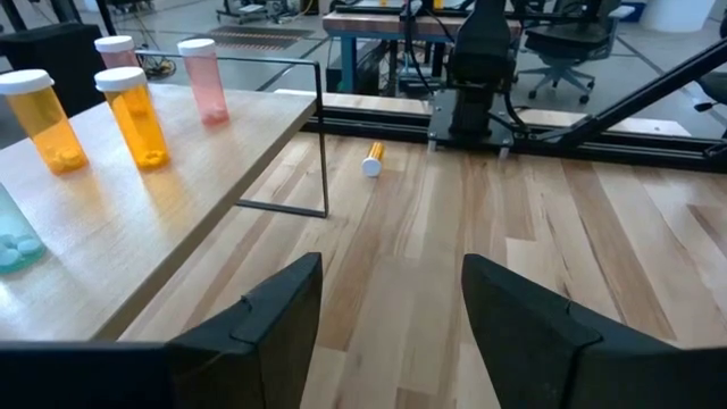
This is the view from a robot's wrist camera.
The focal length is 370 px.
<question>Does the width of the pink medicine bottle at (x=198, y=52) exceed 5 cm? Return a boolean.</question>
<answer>False</answer>
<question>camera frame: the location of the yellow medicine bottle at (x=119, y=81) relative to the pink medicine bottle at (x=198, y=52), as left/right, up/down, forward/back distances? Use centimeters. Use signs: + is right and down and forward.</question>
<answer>(-1.7, +4.3, -6.3)</answer>
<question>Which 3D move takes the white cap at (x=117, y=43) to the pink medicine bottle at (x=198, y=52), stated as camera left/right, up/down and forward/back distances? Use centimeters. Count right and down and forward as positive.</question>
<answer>(+6.9, +1.2, -1.0)</answer>
